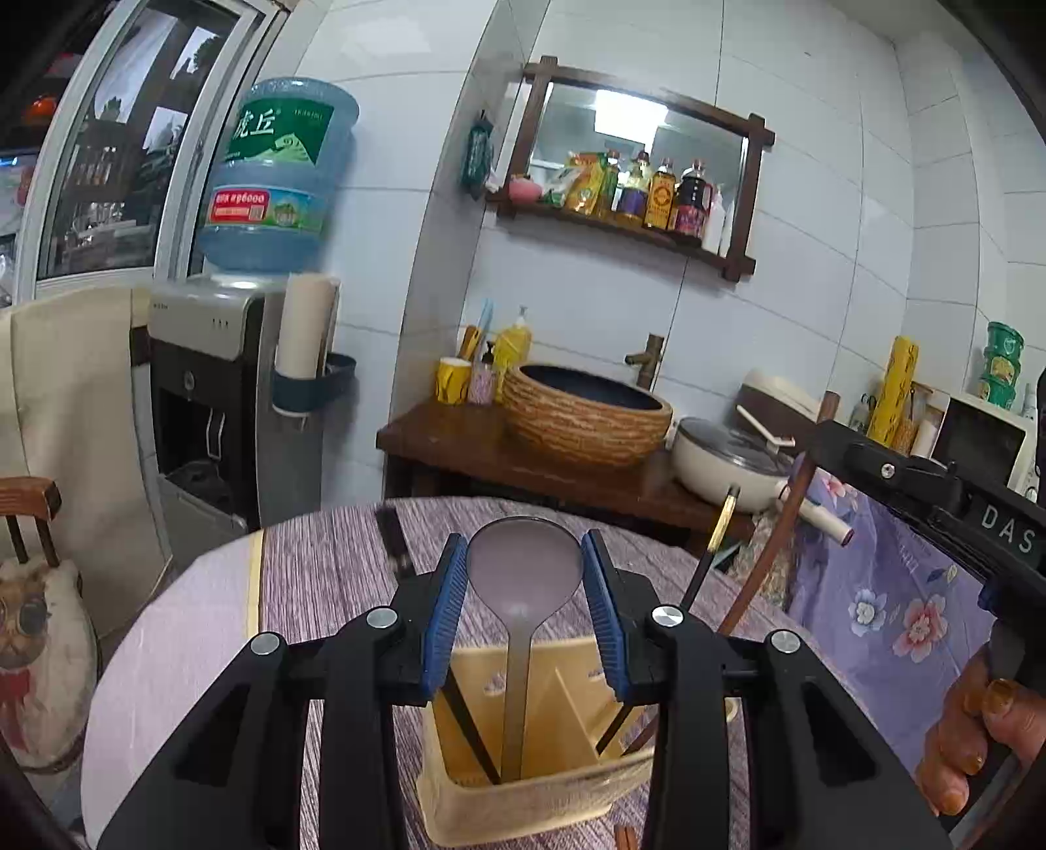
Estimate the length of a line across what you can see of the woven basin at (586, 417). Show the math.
Real size ≈ 34.0 cm
Edges: (503, 395), (662, 440)
Size in the image = √((662 - 503)² + (440 - 395)²) = 165 px
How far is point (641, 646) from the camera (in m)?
0.071
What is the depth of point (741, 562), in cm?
72.8
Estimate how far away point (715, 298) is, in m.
1.011
